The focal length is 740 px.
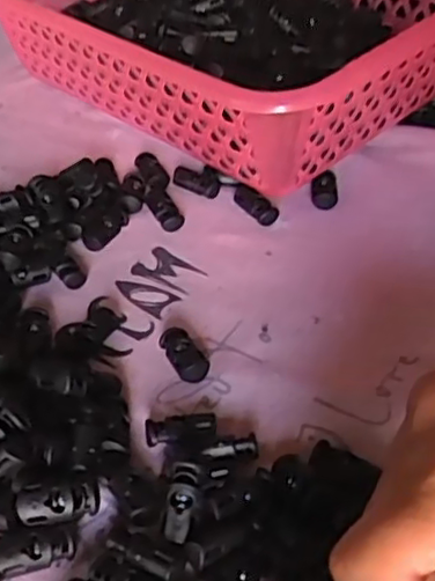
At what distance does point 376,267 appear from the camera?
0.380m

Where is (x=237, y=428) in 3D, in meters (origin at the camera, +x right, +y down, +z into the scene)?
(0.007, 0.055, 0.293)

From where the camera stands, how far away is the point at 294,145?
14.48 inches

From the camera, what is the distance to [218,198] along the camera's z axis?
1.360 feet

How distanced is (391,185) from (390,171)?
1.2 centimetres

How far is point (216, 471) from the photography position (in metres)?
0.268

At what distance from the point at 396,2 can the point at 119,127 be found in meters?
0.190

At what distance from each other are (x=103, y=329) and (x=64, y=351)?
0.83 inches

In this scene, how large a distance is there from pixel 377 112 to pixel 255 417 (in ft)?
0.640

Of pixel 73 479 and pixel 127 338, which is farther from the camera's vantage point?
pixel 127 338

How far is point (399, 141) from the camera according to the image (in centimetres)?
44.4

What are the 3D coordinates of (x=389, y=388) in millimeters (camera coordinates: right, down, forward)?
(70, 41, 314)

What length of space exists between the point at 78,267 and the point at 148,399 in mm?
87

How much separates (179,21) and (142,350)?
0.217m

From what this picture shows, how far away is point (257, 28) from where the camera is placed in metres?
0.444

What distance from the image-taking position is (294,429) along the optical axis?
0.296 m

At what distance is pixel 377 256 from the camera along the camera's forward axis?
0.387 metres

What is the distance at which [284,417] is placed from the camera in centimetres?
30.0

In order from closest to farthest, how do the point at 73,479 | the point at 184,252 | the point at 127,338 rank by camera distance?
the point at 73,479, the point at 127,338, the point at 184,252

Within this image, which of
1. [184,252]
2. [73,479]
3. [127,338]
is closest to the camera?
[73,479]

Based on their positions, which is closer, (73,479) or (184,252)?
(73,479)

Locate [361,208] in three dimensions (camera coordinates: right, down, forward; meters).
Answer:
(0.078, -0.045, 0.414)
